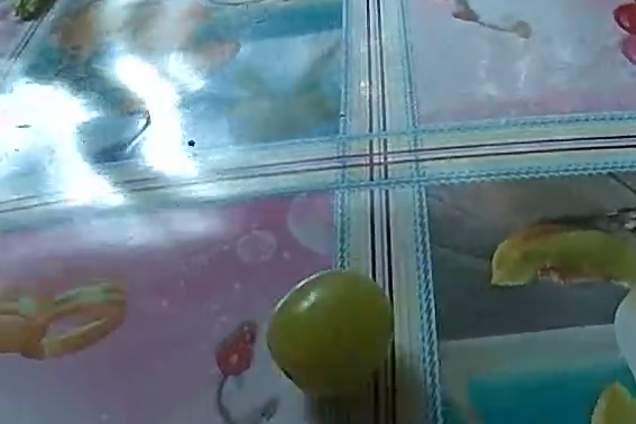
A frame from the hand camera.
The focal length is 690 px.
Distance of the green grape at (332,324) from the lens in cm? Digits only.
13
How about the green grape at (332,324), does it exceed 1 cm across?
Yes.
